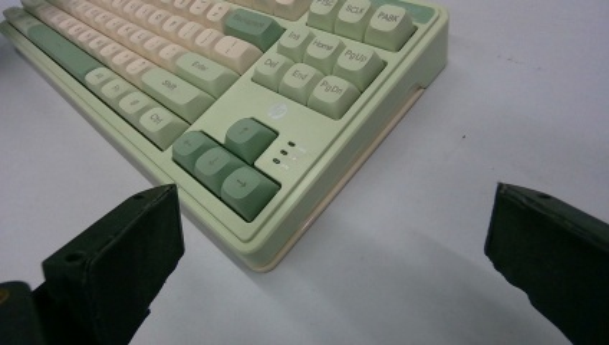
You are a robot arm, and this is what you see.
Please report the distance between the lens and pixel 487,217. approx. 12.3 cm
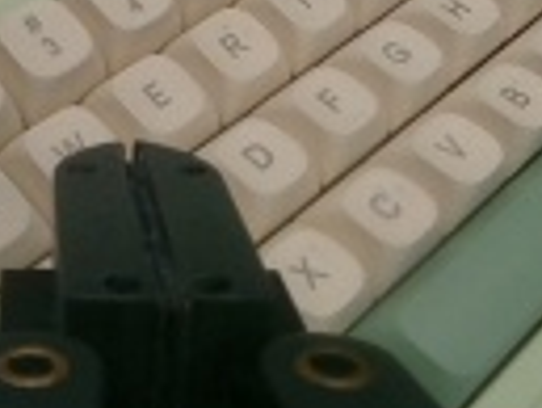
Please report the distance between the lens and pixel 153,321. approx. 7.5 cm
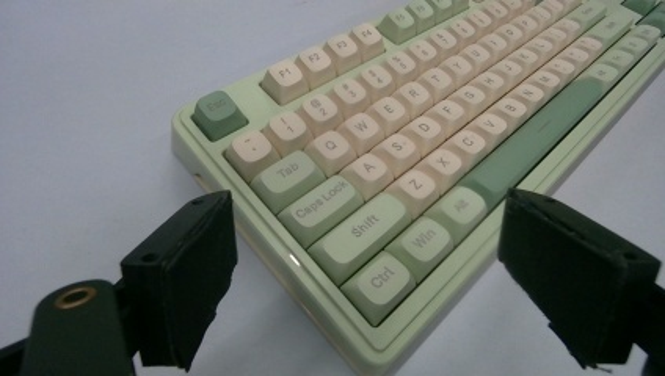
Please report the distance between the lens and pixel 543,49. approx. 20.6 cm
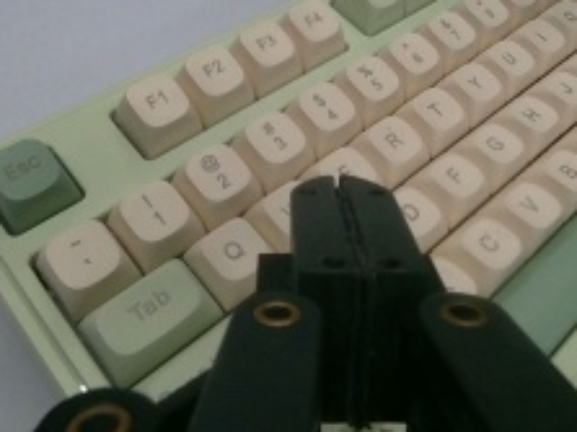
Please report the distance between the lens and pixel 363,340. approx. 7.6 cm
